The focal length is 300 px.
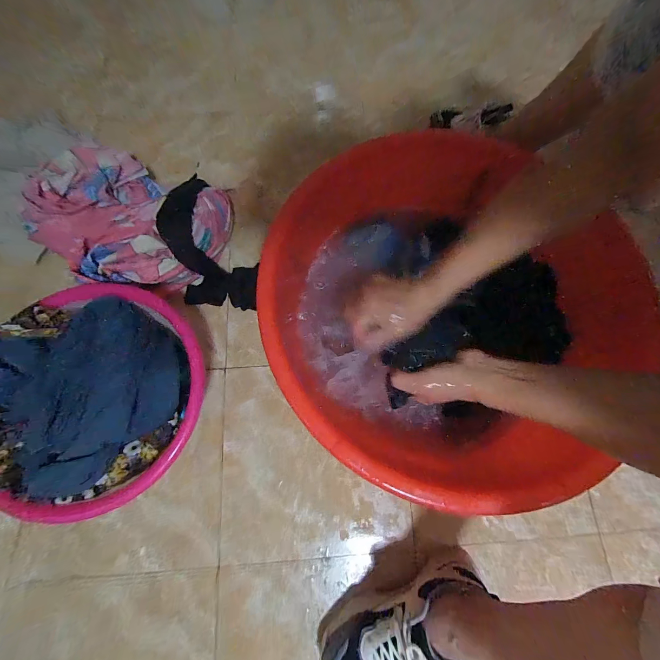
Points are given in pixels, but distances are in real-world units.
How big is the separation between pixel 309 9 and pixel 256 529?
136.3cm

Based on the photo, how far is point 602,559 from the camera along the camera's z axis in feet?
1.54

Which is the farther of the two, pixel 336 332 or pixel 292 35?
pixel 292 35

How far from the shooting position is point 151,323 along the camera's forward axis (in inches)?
18.47

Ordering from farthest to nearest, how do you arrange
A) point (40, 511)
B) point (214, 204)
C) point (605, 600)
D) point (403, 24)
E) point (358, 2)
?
point (358, 2) → point (403, 24) → point (214, 204) → point (40, 511) → point (605, 600)

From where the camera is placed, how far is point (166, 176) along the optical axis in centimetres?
65.9

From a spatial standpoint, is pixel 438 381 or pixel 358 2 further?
pixel 358 2

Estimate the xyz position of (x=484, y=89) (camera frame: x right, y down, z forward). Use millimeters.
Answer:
(403, -627, 793)

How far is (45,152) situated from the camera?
2.313ft

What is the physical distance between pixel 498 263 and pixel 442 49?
0.81 meters

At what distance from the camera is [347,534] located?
47.2 cm

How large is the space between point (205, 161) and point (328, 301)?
0.44m

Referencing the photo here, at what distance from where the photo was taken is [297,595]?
0.44 metres

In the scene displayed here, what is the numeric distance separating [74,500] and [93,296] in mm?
273

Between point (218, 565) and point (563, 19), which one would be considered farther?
point (563, 19)

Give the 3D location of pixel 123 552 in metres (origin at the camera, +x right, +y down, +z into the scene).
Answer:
(-0.303, 0.326, 0.445)

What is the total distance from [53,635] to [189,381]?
14.68 inches

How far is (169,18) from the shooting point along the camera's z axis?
757mm

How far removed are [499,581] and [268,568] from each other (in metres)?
0.34

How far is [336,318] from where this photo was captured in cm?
51.8

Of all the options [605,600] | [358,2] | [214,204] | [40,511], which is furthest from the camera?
[358,2]

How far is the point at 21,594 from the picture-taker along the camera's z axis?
42.2 centimetres

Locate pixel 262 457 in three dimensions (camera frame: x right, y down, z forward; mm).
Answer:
(-110, 208, 496)
